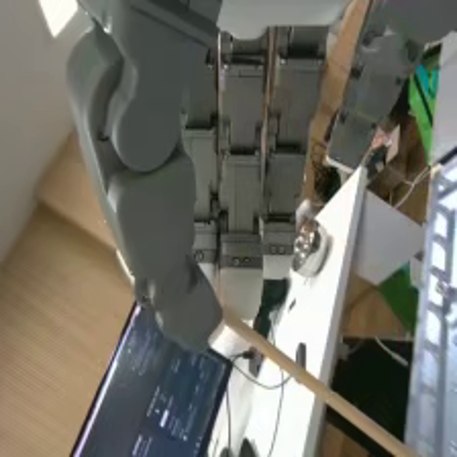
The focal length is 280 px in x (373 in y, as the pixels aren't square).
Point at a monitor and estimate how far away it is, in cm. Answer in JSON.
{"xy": [154, 388], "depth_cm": 78.1}
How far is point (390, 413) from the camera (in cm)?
67.1
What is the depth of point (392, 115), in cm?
207.8
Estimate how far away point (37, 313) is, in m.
2.298
